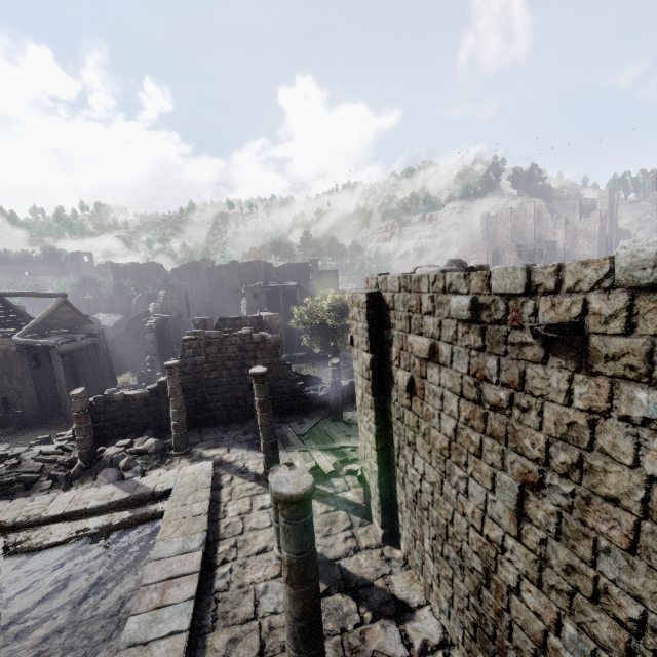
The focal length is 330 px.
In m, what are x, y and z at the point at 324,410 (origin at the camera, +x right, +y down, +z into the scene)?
(-0.20, 4.53, 18.25)

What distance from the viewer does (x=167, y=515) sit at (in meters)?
9.50

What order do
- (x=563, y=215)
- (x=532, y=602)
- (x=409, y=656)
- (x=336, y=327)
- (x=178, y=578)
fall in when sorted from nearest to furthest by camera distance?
(x=532, y=602), (x=409, y=656), (x=178, y=578), (x=336, y=327), (x=563, y=215)

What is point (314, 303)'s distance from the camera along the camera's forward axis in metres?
32.4

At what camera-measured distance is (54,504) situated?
10.7m

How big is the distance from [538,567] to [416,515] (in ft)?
10.7

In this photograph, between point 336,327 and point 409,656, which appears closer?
point 409,656

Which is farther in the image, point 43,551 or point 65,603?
point 43,551

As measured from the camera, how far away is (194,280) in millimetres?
75625

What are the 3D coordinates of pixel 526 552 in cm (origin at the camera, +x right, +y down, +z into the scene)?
(260, 295, 432)

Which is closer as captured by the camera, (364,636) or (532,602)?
(532,602)

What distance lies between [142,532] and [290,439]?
6076 millimetres

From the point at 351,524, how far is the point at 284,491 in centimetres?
599

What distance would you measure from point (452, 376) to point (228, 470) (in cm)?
1016

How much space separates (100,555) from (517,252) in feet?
215

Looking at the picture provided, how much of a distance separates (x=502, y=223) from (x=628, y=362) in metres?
76.3

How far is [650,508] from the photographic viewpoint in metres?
2.92

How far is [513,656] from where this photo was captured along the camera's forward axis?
15.4 ft

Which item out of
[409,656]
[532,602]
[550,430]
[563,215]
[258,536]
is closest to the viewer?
[550,430]

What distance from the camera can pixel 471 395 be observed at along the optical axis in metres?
5.08

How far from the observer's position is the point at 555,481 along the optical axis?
3826 millimetres

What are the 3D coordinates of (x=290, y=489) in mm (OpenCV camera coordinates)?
(-529, 2207, 4512)

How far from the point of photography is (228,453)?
1379cm
